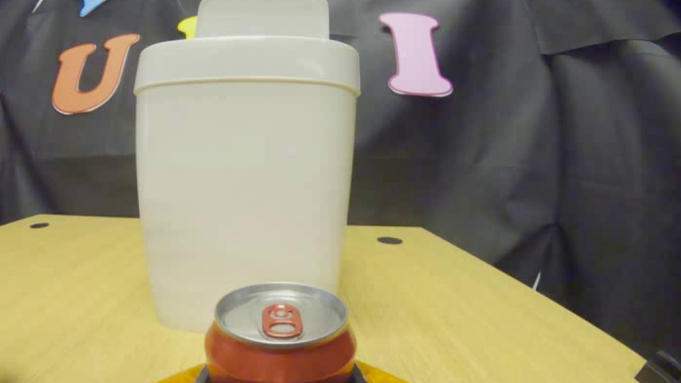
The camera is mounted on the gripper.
Which object, point (x=283, y=374) or point (x=90, y=270), has more distance to the camera?
Answer:
Point (x=90, y=270).
Point (x=520, y=107) vs point (x=220, y=91): is the first one nearer the camera?
Answer:
Nope.
Work out which of point (x=501, y=323) and point (x=523, y=142) is closer to the camera.
Answer:
Point (x=501, y=323).
Compute the depth of point (x=59, y=71) in camera coordinates. [millimeters] A rough figure will do. Spell it out.
Answer:
Six hundred eleven millimetres.
